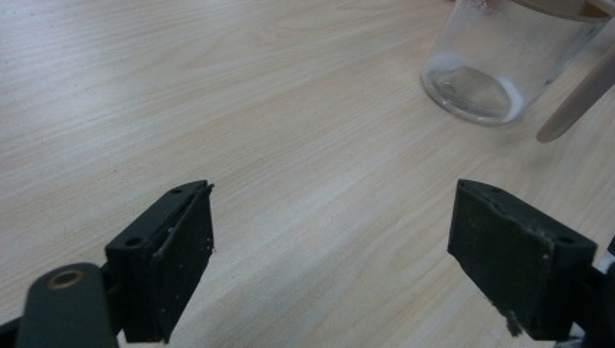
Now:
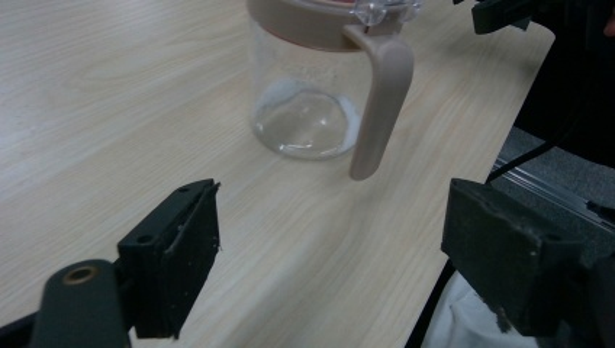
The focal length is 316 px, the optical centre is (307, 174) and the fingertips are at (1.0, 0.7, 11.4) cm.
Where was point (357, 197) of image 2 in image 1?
[525, 162]
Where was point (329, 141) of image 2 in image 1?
[498, 109]
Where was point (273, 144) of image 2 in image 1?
[445, 104]
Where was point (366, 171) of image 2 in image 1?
[551, 135]
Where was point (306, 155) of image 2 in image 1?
[474, 119]
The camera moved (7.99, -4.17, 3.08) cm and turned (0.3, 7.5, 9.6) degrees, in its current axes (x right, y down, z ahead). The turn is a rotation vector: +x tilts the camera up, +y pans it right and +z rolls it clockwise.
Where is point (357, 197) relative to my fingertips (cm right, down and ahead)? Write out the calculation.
In image 1: (525, 162)
Lens distortion: small
With the camera's turn undone = (525, 162) rotated by (-0.3, -7.5, -9.6) degrees = (464, 134)
Parallax in x = 464 − 357 = 107 px
Pixels from centre = 464 − 307 = 157 px
Depth = (focal length × move right − pixels from centre × move ahead) ÷ parallax = (316 × 7.99 − 157 × 3.08) ÷ 107 = (2524.84 − 483.56) ÷ 107 = 2041.28 ÷ 107 = 19.1 cm
Right of the camera = (x − centre x) × depth ÷ focal length = (357 − 307) × 19.1 ÷ 316 = 3.0 cm
Down from the camera = (y − centre y) × depth ÷ focal length = (197 − 174) × 19.1 ÷ 316 = 1.4 cm
From the fingertips = (right, down, depth) − fingertips = (3.0, 1.4, 19.1) − (1.0, 0.7, 11.4) = (2.0, 0.7, 7.7) cm
Between the fingers? no
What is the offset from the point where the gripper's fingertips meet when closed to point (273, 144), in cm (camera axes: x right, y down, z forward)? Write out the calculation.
In image 1: (445, 104)
Lens distortion: small
With the camera's turn undone = (445, 104) rotated by (-0.3, -7.5, -9.6) degrees = (386, 91)
Parallax in x = 386 − 273 = 113 px
Pixels from centre = 386 − 307 = 79 px
Depth = (focal length × move right − pixels from centre × move ahead) ÷ parallax = (316 × 7.99 − 79 × 3.08) ÷ 113 = (2524.84 − 243.32) ÷ 113 = 2281.52 ÷ 113 = 20.2 cm
Right of the camera = (x − centre x) × depth ÷ focal length = (273 − 307) × 20.2 ÷ 316 = -2.2 cm
Down from the camera = (y − centre y) × depth ÷ focal length = (144 − 174) × 20.2 ÷ 316 = -1.9 cm
From the fingertips = (right, down, depth) − fingertips = (-2.2, -1.9, 20.2) − (1.0, 0.7, 11.4) = (-3.2, -2.6, 8.8) cm
Between the fingers? no
